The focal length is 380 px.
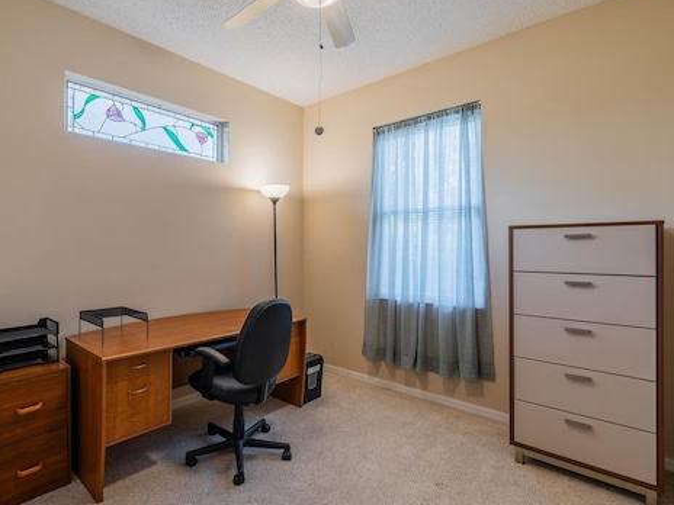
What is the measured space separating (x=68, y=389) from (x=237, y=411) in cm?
92

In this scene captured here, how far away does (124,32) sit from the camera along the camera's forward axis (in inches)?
98.3

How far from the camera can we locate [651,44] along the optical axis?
244 centimetres

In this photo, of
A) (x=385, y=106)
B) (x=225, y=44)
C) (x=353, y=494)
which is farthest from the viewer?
(x=385, y=106)

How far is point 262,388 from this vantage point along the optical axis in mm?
2149

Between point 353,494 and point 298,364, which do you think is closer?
point 353,494

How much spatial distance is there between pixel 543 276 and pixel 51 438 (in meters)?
2.80

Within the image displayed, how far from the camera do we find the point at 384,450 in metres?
2.47

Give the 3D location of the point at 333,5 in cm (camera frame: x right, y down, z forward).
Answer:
(-3, -120, 184)

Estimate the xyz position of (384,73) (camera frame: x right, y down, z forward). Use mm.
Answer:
(387, -1569, 3371)

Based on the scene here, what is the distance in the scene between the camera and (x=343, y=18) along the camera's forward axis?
194 cm

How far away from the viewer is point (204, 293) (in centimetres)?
307

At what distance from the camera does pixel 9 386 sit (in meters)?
1.65

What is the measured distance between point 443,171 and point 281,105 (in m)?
1.76

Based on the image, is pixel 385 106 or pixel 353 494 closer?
pixel 353 494

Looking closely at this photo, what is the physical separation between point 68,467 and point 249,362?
110 cm

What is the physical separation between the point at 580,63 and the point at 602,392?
201 cm

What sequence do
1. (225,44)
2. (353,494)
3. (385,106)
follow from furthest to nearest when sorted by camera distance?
1. (385,106)
2. (225,44)
3. (353,494)

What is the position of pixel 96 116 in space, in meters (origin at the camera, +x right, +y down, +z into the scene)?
(-1.68, -0.95, 2.44)

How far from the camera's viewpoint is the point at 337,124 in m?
3.80

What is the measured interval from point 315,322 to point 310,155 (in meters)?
1.75

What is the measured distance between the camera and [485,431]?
280 cm

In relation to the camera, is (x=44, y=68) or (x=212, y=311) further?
(x=212, y=311)
